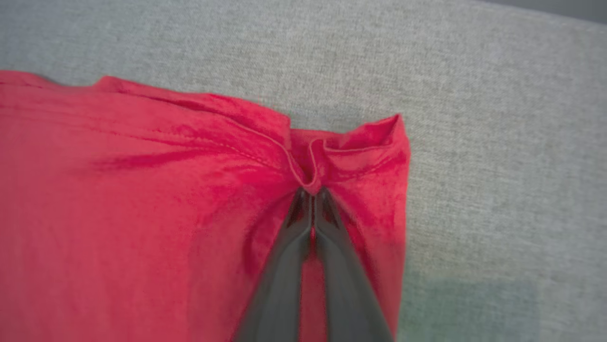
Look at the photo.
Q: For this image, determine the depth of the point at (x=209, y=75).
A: ~12.1 centimetres
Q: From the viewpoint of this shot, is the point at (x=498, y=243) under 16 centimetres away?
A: yes
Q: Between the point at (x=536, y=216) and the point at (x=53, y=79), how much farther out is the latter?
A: ~4.2 centimetres
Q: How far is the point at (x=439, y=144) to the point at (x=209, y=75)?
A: ~11.5 centimetres
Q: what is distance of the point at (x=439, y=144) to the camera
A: ~9.4 centimetres
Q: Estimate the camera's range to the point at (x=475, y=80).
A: ~9.4 centimetres
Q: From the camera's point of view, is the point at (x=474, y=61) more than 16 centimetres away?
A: no
